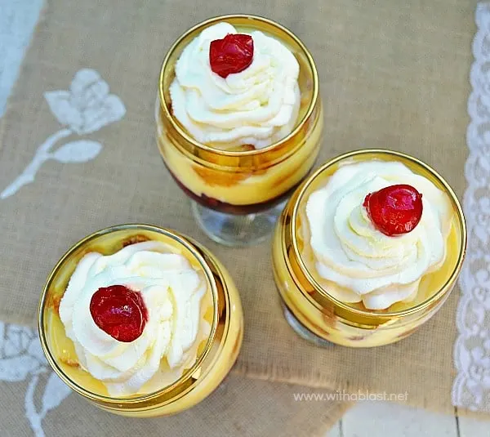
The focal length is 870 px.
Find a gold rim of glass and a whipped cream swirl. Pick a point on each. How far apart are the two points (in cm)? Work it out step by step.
Gold rim of glass: at (165, 389), depth ≈ 32.2 cm
Whipped cream swirl: at (162, 323), depth ≈ 33.6 cm
Difference in the image plane ≈ 2.3 cm
Depth difference = 33.6 - 32.2 = 1.4 cm
Straight-line distance = √(difference in the image plane² + depth difference²) = √(2.3² + 1.4²) = 2.7 cm
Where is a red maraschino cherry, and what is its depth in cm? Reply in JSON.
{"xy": [394, 209], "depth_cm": 32.7}
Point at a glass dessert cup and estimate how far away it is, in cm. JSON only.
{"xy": [242, 171], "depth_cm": 36.0}
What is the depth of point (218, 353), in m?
0.340
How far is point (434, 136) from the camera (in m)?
0.450
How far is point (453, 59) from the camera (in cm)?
46.9
